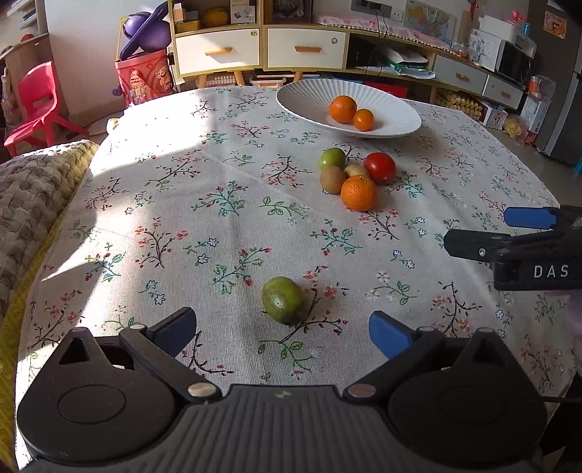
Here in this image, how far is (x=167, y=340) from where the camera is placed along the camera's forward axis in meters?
0.104

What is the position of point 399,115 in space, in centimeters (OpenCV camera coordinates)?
(17.7, -20.2, 34.6)

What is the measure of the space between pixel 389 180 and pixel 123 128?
0.388 meters

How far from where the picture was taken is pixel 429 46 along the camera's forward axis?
97.4 cm

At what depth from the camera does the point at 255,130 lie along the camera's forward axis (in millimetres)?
349

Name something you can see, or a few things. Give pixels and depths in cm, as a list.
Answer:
- lone green fruit [284,300]: 16.2 cm
- red tomato [379,167]: 26.3 cm
- floral tablecloth [182,218]: 23.6 cm
- white ribbed bowl [302,105]: 35.9 cm

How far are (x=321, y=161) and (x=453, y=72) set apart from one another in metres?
1.534

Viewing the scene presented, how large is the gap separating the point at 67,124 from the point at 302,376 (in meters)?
1.409

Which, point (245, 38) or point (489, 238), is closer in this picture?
point (489, 238)

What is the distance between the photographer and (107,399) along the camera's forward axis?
0.048m

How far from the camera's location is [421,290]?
19.3 cm

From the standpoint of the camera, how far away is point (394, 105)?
36.3 centimetres

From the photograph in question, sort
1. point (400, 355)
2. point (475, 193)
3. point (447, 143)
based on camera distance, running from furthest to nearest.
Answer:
point (447, 143) → point (475, 193) → point (400, 355)

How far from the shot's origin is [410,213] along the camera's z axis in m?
0.253

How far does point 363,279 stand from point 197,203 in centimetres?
16.4

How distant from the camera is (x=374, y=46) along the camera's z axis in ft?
3.400

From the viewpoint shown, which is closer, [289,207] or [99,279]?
[99,279]

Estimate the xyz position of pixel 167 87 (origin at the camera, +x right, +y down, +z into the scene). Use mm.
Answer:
(-547, -766, 1041)
